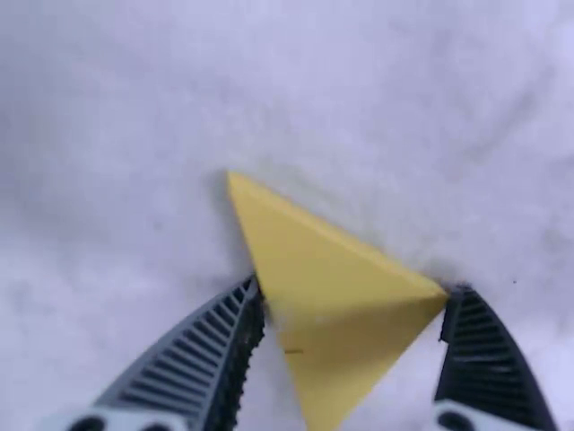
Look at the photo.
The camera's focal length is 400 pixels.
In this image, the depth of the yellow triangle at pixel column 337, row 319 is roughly 4.5 in.
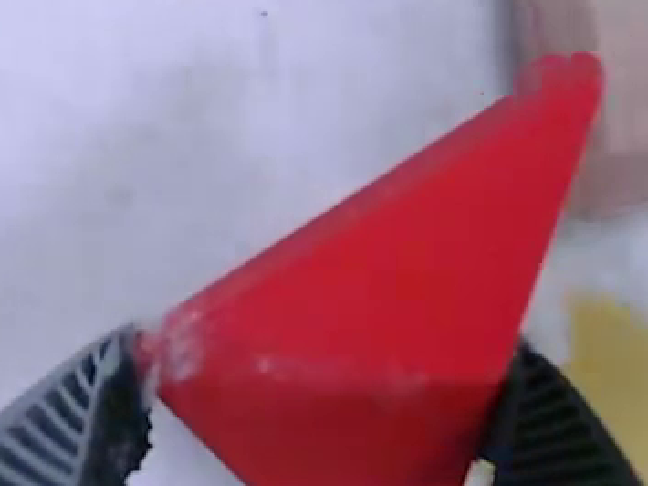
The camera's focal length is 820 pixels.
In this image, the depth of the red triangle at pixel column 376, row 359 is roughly 4.5 in.
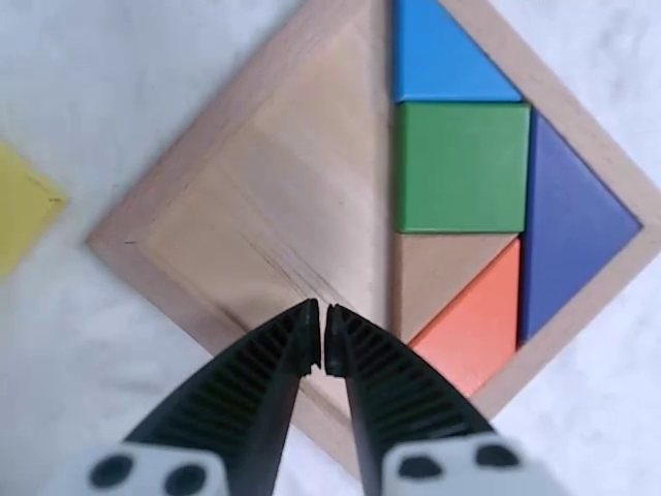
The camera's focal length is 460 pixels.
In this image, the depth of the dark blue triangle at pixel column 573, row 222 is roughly 5.2 in.
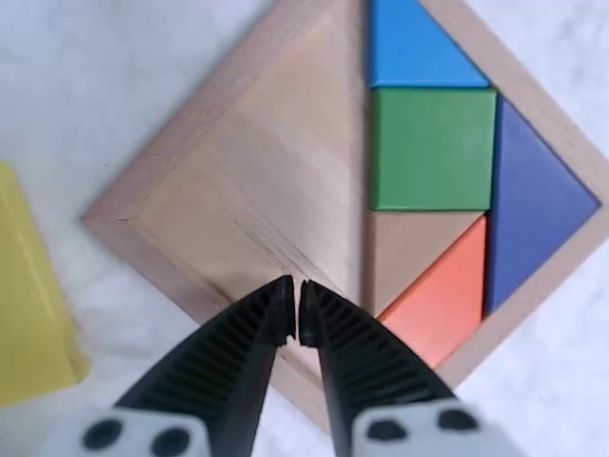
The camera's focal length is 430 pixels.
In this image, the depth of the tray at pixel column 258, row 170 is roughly 5.1 in.
